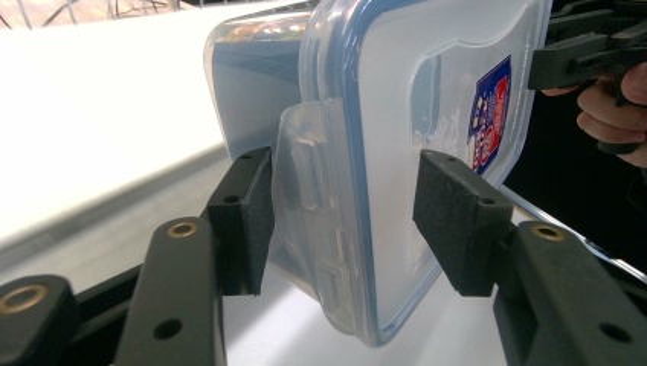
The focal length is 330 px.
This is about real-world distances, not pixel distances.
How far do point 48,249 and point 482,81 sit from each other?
1.231 feet

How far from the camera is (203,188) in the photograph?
38.7 cm

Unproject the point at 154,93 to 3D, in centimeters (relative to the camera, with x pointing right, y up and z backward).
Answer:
(-26.0, 13.8, -50.7)

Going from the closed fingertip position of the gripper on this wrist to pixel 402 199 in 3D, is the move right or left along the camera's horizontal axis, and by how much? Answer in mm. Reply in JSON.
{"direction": "right", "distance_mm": 22}

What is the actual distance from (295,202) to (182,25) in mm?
699

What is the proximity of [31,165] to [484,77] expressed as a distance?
456 millimetres

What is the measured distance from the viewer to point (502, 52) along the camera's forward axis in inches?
7.23

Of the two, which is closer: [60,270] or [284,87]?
[284,87]

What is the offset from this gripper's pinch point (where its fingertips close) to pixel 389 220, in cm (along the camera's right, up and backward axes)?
(1.6, -0.7, -1.3)

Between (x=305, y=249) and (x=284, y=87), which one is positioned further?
(x=305, y=249)

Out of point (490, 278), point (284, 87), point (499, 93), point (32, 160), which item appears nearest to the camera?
point (490, 278)

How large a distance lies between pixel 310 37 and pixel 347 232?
63mm

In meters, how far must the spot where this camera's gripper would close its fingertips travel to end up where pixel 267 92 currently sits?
0.05

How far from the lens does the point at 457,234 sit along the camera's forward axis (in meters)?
0.09

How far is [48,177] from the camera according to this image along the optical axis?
0.36 m

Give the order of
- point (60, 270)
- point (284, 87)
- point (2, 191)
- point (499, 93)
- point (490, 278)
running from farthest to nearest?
point (2, 191)
point (60, 270)
point (499, 93)
point (284, 87)
point (490, 278)

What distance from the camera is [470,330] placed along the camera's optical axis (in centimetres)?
37.2

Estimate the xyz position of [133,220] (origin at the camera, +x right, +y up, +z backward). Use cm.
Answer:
(-19.5, -3.8, -33.8)

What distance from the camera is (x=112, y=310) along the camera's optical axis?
6.7 centimetres

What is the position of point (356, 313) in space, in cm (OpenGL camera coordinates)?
(1.4, -5.6, -14.2)

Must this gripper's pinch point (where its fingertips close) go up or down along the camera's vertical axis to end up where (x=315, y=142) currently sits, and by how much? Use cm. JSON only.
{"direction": "up", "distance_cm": 2.0}

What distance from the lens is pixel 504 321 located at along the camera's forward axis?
7.4 centimetres

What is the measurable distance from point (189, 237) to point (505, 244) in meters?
0.07

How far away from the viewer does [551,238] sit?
0.07 m

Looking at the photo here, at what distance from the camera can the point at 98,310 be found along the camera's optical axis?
67 millimetres

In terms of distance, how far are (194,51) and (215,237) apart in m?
0.64

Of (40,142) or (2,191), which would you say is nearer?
(2,191)
